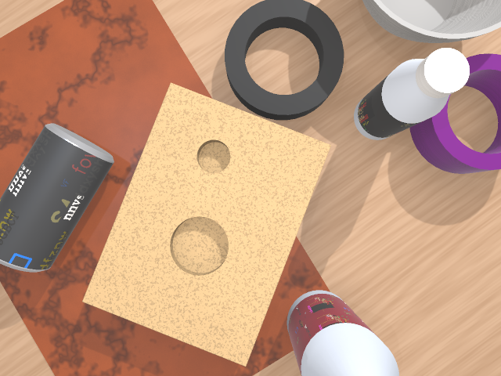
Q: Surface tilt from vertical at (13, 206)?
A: 78°
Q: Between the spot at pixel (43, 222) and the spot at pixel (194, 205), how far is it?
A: 12.7 centimetres
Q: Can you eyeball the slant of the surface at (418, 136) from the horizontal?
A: 90°
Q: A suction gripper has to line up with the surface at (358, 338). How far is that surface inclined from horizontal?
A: 61°
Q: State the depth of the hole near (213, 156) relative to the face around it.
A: 1.3 centimetres
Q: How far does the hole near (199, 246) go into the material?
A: 1.2 centimetres
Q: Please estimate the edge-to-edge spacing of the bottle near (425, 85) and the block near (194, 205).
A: 4.2 centimetres
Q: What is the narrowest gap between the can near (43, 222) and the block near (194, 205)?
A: 2.5 centimetres
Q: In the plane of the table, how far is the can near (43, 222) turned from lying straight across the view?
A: 60°
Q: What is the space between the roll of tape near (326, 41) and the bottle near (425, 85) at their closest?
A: 2.9 centimetres
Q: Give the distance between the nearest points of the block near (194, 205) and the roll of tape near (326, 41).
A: 1.1 centimetres
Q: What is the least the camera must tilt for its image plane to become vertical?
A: 88°
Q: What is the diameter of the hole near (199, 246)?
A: 5.2 centimetres
